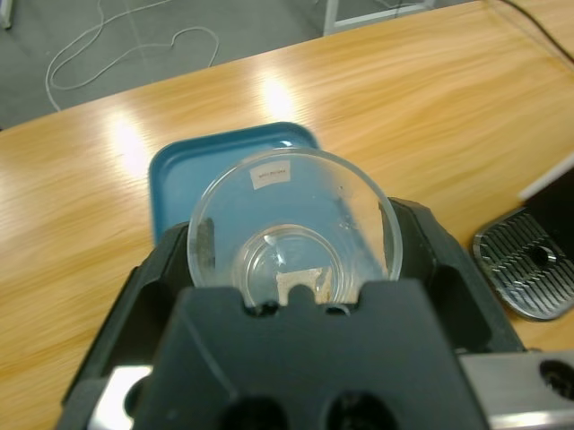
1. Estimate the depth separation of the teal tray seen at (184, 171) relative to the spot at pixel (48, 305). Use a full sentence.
The depth offset of the teal tray seen at (184, 171) relative to the spot at pixel (48, 305) is 2.2 inches.
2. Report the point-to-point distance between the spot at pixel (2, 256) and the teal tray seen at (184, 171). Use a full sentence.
A string stretched from the spot at pixel (2, 256) to the teal tray seen at (184, 171) would measure 6.9 inches.
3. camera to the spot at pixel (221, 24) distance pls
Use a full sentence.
The spot at pixel (221, 24) is at a depth of 64.1 inches.
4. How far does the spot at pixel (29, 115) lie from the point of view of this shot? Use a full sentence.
The camera's distance to the spot at pixel (29, 115) comes out to 50.7 inches.
